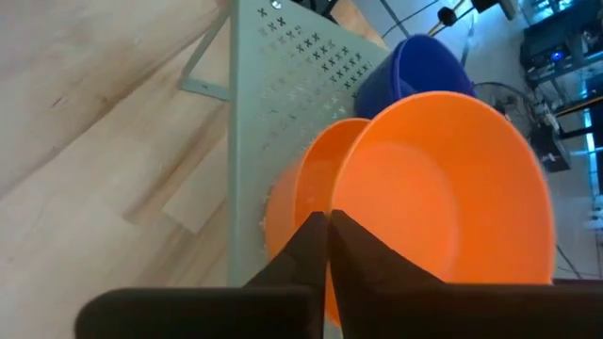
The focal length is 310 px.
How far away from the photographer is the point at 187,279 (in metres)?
0.281

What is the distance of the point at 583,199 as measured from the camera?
3.517 m

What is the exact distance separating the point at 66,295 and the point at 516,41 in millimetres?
4682

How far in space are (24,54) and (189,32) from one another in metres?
0.147

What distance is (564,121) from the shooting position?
3426 millimetres

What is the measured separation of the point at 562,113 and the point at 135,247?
4387mm

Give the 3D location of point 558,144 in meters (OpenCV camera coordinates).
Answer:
(2.619, -0.276, 3.060)

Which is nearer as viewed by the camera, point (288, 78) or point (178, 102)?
point (288, 78)

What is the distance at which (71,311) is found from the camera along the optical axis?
0.228m

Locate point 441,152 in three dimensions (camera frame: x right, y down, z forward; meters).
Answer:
(0.072, -0.010, 0.155)

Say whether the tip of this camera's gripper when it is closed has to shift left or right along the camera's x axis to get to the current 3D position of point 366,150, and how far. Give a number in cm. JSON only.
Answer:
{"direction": "right", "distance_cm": 2.1}

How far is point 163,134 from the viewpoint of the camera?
0.296 metres

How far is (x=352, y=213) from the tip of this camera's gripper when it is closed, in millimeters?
37

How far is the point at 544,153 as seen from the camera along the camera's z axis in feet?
10.381

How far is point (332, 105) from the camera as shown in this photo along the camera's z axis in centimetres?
22.3

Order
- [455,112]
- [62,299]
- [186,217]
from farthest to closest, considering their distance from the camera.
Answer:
[186,217] → [62,299] → [455,112]

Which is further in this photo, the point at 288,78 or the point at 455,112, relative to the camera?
the point at 288,78

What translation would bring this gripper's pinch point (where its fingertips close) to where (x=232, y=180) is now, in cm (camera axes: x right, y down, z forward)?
(-4.8, -1.4, 6.0)

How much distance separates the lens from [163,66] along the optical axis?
31.0 cm

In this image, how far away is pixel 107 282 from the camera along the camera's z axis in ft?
0.805

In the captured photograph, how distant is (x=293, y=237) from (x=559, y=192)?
410.0 cm

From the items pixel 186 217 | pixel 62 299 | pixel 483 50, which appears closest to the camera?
pixel 62 299

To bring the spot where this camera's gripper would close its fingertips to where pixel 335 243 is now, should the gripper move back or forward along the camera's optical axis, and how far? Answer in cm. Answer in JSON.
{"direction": "back", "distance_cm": 2.2}

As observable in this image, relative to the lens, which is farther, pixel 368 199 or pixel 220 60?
pixel 220 60

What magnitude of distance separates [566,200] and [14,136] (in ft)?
14.054

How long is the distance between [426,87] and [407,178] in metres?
0.136

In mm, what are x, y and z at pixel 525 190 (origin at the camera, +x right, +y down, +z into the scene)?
(107, 9, 143)
